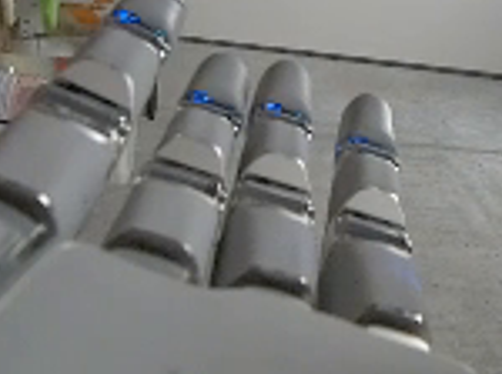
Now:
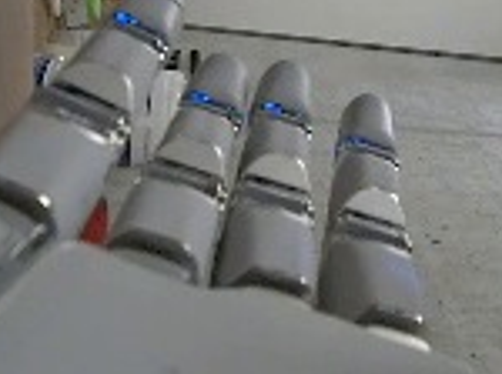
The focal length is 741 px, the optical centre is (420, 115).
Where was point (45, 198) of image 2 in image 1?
on the gripper
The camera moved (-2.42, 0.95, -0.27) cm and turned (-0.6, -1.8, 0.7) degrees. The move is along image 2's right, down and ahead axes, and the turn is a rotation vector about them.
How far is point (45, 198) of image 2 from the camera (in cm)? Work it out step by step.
Same point in image 1: it moves with the camera, so can't triangulate
Depth ≈ 9.2 cm
